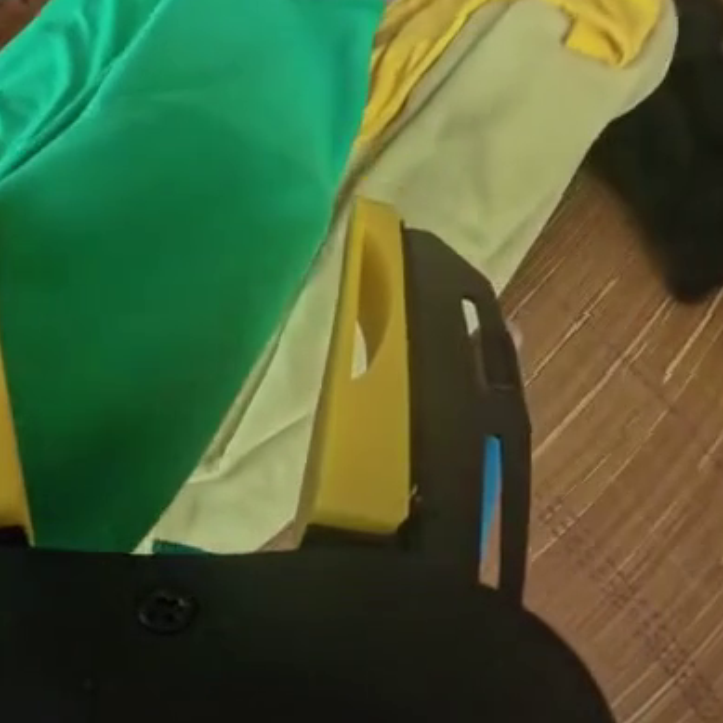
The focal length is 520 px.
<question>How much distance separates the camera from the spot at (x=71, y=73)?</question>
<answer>The spot at (x=71, y=73) lies at roughly 37.5 cm from the camera.</answer>
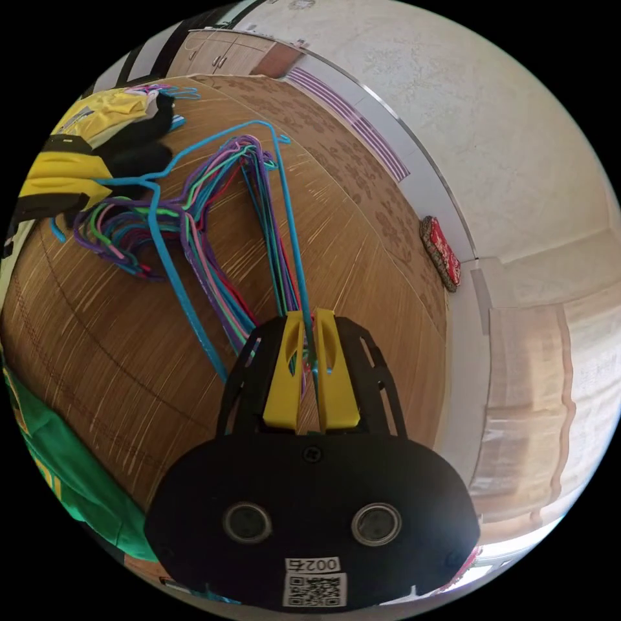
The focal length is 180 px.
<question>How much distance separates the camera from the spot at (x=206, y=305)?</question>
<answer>The spot at (x=206, y=305) lies at roughly 23.6 cm from the camera.</answer>
